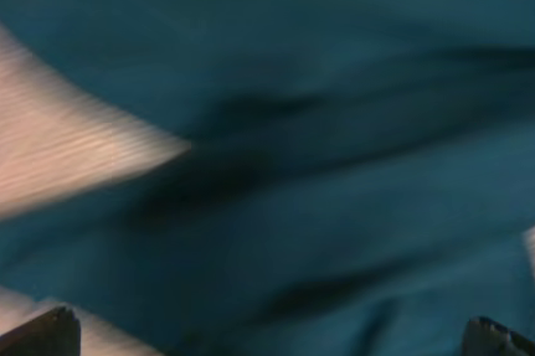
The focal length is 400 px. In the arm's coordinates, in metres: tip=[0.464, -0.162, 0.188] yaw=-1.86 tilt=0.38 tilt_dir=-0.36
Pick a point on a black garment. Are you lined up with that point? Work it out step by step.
Black garment: at (407, 101)
Spot straight below the gripper: (263, 214)
Offset right in the image ≈ 0.099 m
Offset up in the image ≈ 0.080 m
Image right, in the arm's axes = (cos(yaw), sin(yaw)) = (cos(-1.86), sin(-1.86)) = (-0.285, -0.958)
Image up, in the arm's axes = (-sin(yaw), cos(yaw)) = (0.958, -0.285)
Move = offset right * image right + offset up * image up = 0.099 * (-0.285, -0.958) + 0.080 * (0.958, -0.285) = (0.048, -0.118) m
Goal = tip + move = (0.464, -0.162) + (0.048, -0.118) = (0.512, -0.280) m
Length of the move = sqrt(0.048^2 + (-0.118)^2) = 0.127 m
Lined up (within 0.02 m)? 0.127 >= 0.02, so no
